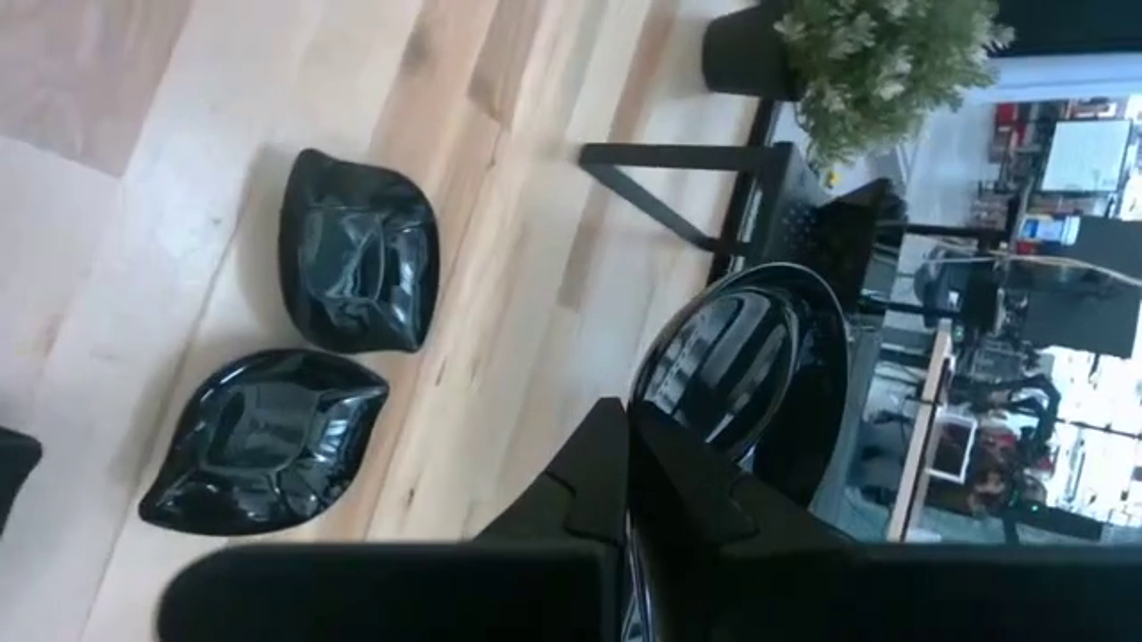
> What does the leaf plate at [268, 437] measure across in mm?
It's about 82 mm across.
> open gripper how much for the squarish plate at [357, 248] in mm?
77 mm or so.
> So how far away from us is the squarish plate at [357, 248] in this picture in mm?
273 mm from the camera.
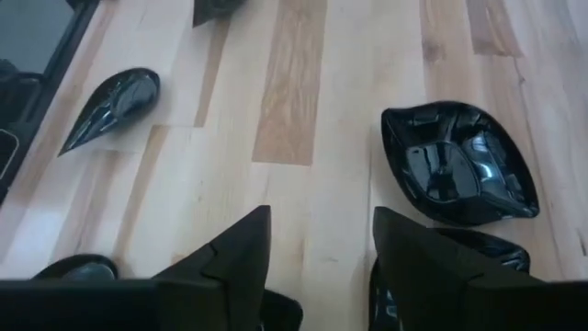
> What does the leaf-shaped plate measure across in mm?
It's about 85 mm across.
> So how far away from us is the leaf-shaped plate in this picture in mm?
196 mm from the camera.
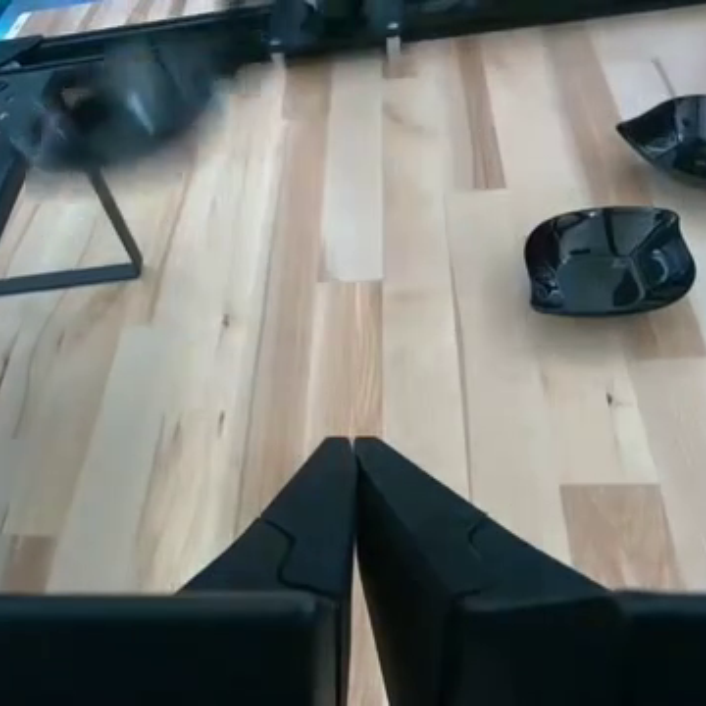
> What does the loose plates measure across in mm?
It's about 89 mm across.
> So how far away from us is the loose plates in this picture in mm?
367 mm from the camera.
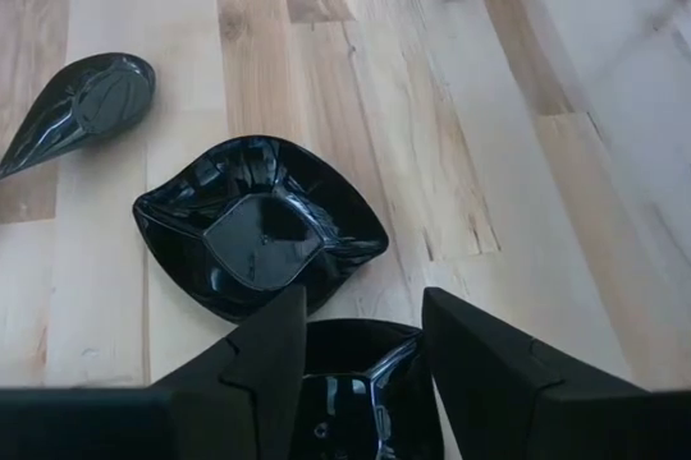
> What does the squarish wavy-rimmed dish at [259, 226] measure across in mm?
It's about 84 mm across.
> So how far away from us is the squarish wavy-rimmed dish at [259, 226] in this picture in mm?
184 mm from the camera.
